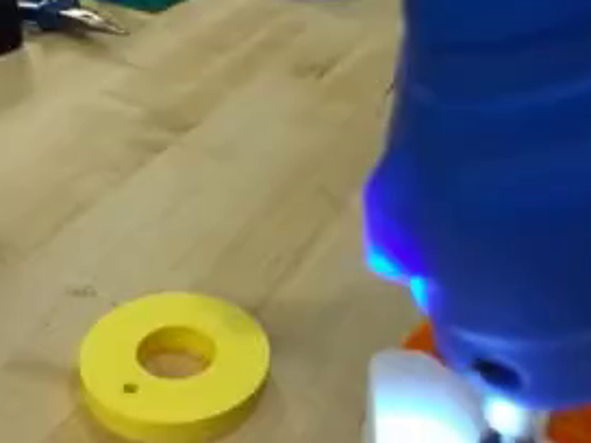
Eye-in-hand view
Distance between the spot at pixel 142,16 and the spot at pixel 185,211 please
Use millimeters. About 337 mm.
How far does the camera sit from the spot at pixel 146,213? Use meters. About 0.497 m.
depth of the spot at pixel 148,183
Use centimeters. About 52.6 cm.
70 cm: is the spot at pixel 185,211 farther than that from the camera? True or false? False.
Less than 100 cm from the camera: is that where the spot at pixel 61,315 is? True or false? True.
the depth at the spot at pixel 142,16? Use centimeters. About 77.1 cm.
